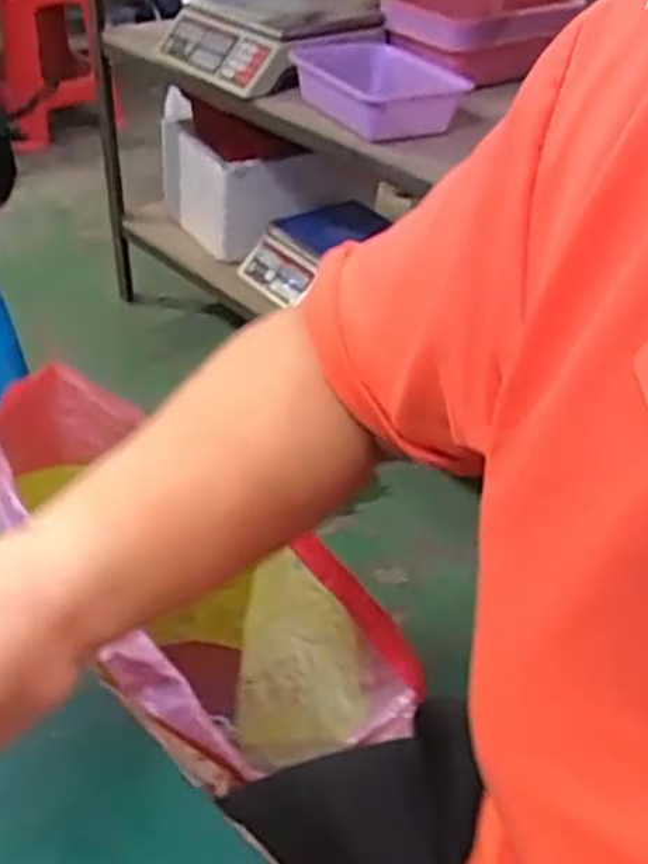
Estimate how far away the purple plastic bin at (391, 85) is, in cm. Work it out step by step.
Endpoints: (292, 52), (451, 124)
Real size: about 24.8 cm
Size in the image = sqrt((451 - 292)^2 + (124 - 52)^2) = 175 px
Focal length: about 860 px
Distance from the camera = focal length * real size / size in the image = 860 * 24.8 / 175 = 121.9 cm
